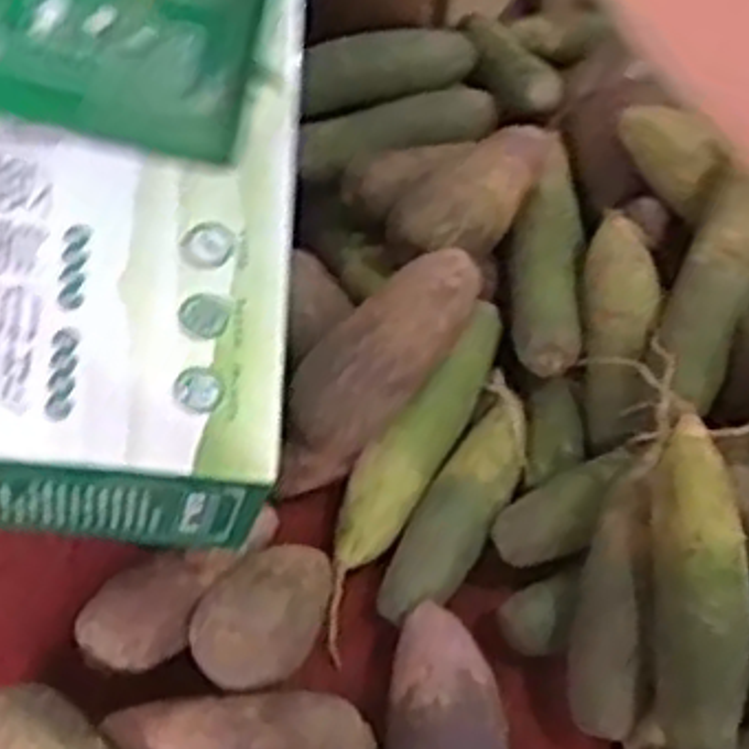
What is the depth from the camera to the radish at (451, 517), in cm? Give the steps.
Edges: (519, 399), (393, 625)
Real size across the line of sight: about 18.1 cm
Size in pixels = sqrt((519 - 393)^2 + (625 - 399)^2) = 259 px
Focal length: about 1250 px
Distance from the camera = focal length * real size / size in pixels = 1250 * 18.1 / 259 = 87.4 cm
